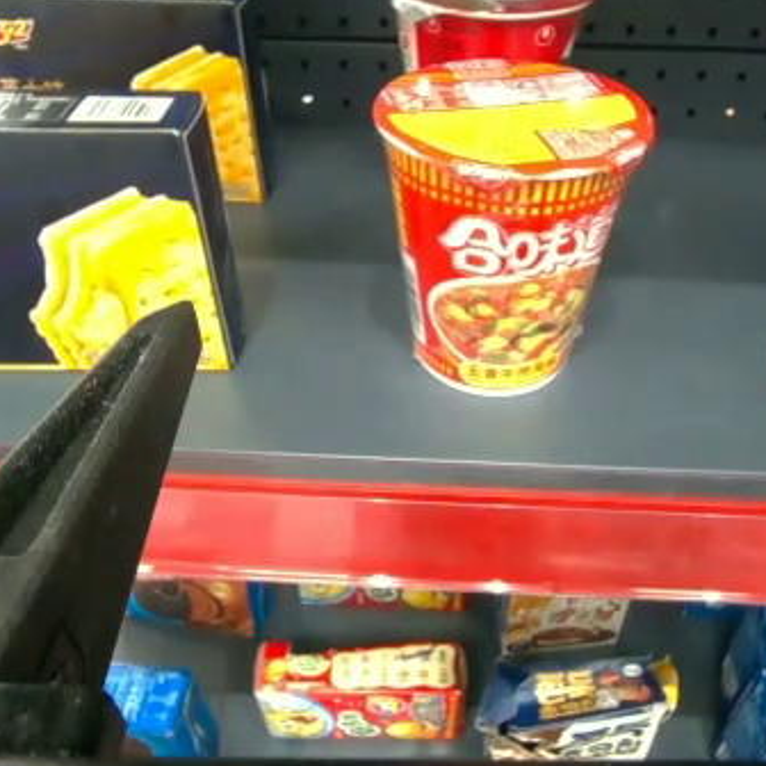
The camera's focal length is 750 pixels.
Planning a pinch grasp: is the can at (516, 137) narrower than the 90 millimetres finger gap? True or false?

True

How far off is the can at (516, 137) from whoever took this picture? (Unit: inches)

8.9 inches

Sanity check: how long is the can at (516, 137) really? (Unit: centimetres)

11.7 centimetres

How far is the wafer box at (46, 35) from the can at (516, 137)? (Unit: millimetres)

236 millimetres

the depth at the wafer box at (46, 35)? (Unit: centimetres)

32.9 centimetres

